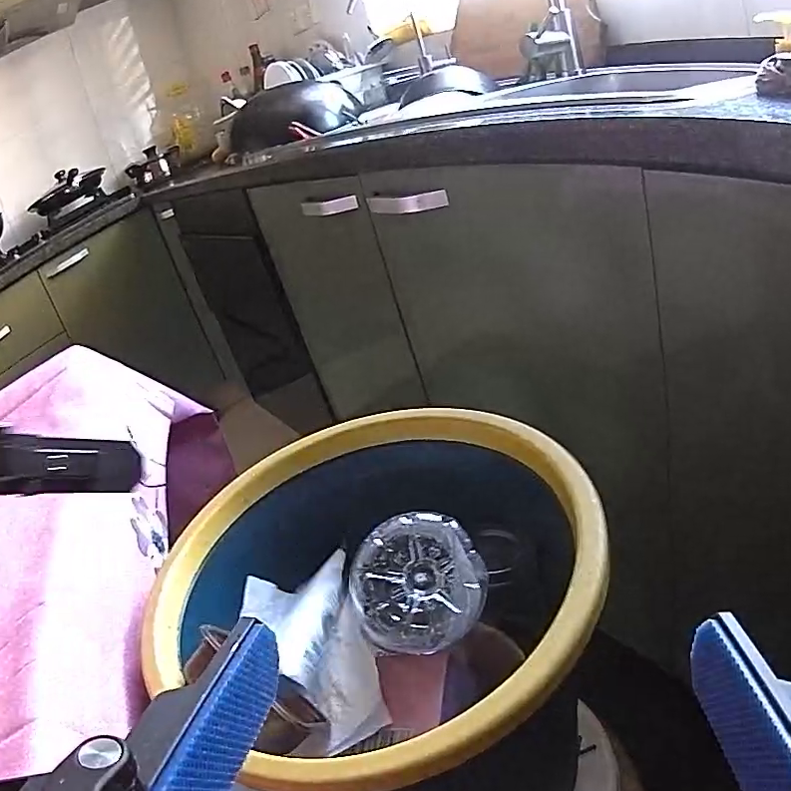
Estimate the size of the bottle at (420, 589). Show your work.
Real size ≈ 6.5 cm
Opposite edges: (397, 515), (440, 653)
Apparent size = √((440 - 397)² + (653 - 515)²) = 145 px
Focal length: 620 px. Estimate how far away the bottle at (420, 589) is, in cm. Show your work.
Depth = focal length × real size / apparent size = 620 × 6.5 / 145 = 27.8 cm
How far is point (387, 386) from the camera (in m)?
0.966
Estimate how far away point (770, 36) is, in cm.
66.6
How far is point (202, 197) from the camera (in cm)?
113.2
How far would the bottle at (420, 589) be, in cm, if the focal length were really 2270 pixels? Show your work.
Depth = focal length × real size / apparent size = 2270 × 6.5 / 145 = 101.8 cm
